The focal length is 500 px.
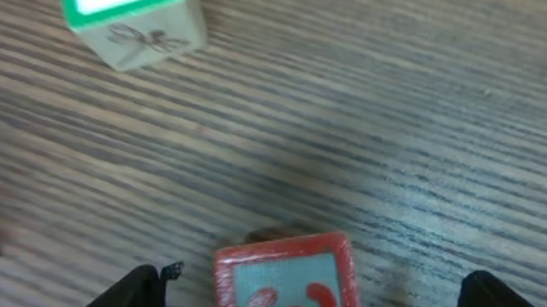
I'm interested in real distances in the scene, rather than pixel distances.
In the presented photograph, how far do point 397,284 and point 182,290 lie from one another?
5.8cm

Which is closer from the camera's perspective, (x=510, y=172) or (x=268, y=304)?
(x=268, y=304)

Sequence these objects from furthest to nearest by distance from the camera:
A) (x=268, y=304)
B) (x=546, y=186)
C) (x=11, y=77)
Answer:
(x=11, y=77)
(x=546, y=186)
(x=268, y=304)

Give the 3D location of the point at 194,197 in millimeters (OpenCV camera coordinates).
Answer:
(-22, 12, 146)

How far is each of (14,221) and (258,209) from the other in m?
0.068

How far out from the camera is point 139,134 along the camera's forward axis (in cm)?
15.1

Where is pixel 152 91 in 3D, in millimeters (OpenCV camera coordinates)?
(-36, -19, 153)

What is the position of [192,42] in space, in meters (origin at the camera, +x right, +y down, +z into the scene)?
(-0.024, -0.033, 0.149)

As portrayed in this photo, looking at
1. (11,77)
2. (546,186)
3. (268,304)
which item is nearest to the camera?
(268,304)

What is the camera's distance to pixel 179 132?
0.150m

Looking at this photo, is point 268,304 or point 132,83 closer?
point 268,304

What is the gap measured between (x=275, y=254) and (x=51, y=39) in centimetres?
10.3

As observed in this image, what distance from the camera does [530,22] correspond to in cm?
14.7

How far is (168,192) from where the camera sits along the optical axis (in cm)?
14.7

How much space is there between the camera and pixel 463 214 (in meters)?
0.138

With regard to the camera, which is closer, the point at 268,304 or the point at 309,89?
the point at 268,304

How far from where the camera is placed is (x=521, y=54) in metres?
0.145

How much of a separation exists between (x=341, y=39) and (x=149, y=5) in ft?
0.190

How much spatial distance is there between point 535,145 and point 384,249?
2.13 inches

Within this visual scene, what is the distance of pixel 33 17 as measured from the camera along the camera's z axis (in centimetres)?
16.2

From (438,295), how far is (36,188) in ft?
0.382

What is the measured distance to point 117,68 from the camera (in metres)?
0.150

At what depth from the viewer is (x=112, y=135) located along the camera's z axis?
0.151 metres
